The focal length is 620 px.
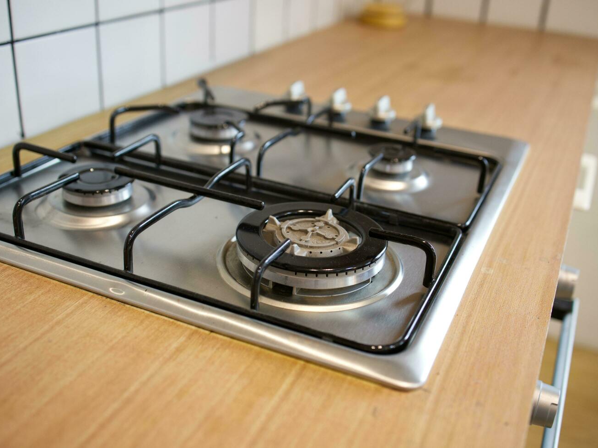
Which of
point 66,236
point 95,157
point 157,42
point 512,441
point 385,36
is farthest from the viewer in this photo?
point 385,36

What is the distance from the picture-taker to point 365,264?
22.0 inches

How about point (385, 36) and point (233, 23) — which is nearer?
point (233, 23)

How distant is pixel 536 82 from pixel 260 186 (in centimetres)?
89

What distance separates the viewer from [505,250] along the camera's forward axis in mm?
692

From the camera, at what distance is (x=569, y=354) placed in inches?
31.8

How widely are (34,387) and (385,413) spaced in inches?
10.0

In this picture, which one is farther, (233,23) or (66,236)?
(233,23)

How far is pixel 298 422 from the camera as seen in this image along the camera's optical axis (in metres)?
0.44

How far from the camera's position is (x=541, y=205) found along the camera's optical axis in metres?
0.82

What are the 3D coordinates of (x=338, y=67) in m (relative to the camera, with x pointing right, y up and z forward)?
(0.09, 0.36, 1.43)

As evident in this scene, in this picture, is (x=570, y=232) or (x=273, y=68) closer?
(x=273, y=68)

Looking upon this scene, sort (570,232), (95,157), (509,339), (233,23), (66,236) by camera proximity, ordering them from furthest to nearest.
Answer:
1. (570,232)
2. (233,23)
3. (95,157)
4. (66,236)
5. (509,339)

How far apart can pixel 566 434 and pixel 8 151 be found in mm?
1704

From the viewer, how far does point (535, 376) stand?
49cm

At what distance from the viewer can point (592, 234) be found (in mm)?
2154

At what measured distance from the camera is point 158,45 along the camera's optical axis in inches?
45.3

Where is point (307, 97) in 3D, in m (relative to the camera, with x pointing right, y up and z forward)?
(0.02, 0.22, 1.10)

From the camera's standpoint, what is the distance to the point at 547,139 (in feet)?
3.51

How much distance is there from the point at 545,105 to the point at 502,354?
34.7 inches

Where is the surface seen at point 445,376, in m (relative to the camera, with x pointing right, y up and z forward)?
(0.11, -0.12, 0.49)

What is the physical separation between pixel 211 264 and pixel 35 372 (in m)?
0.20

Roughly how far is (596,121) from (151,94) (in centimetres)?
155
